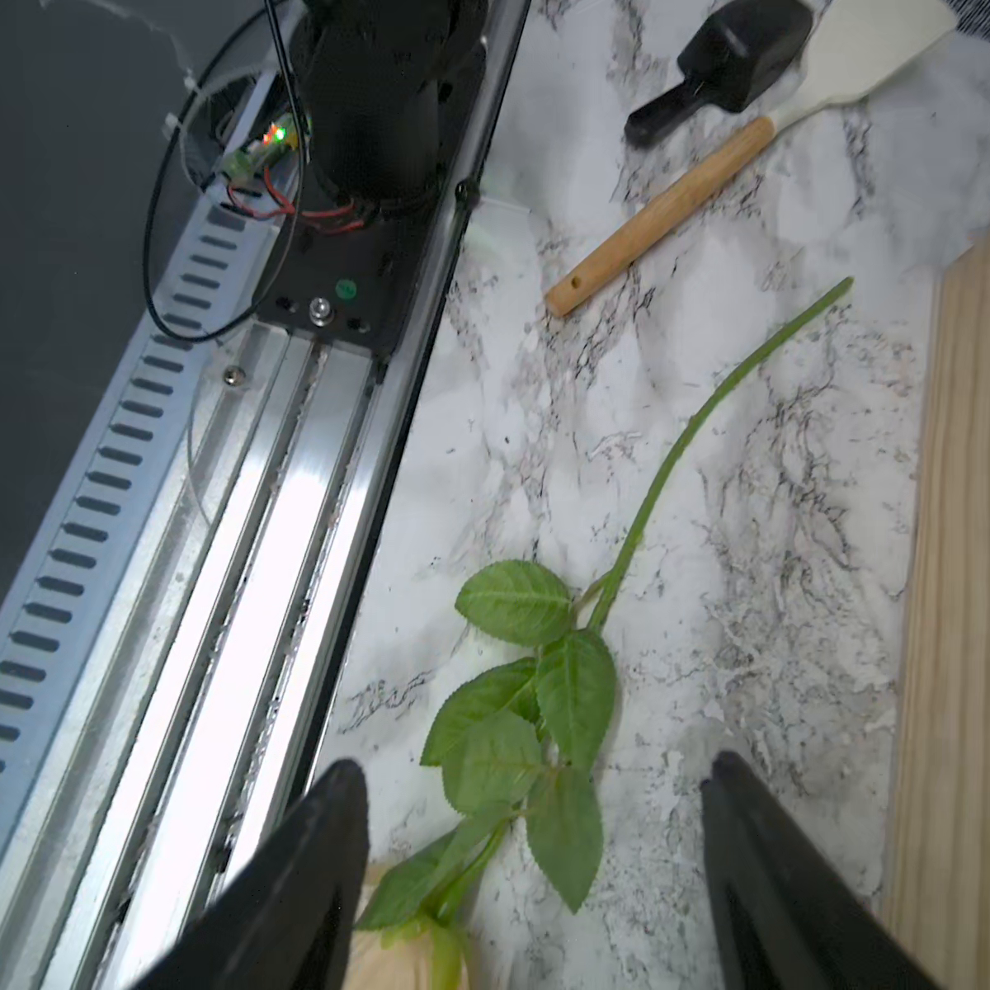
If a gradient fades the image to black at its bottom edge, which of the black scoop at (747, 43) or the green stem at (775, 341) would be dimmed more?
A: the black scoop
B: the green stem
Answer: B
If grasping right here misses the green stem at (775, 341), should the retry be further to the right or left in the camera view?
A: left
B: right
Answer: B
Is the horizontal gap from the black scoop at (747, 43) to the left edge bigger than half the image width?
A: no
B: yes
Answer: B
